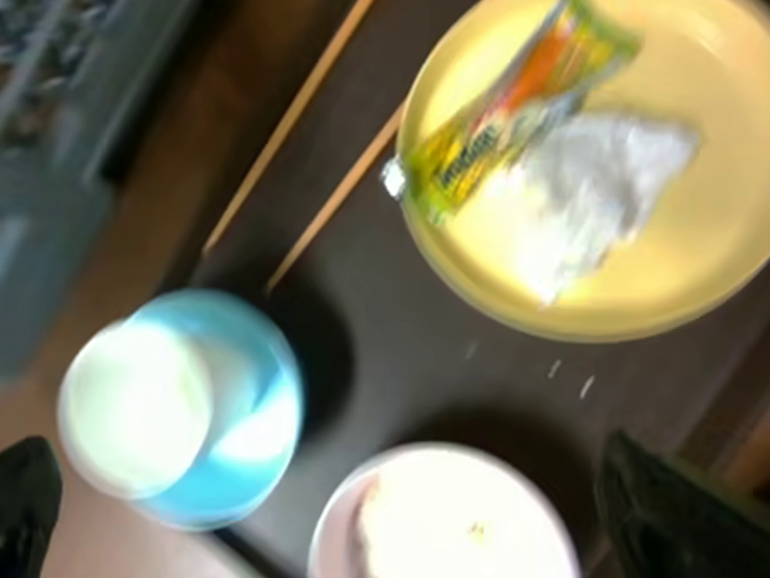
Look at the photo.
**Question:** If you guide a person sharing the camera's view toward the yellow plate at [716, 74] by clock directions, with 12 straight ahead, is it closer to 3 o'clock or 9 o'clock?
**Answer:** 3 o'clock

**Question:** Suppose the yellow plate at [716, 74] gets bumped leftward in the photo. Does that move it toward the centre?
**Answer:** yes

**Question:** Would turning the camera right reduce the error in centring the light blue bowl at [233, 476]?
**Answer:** no

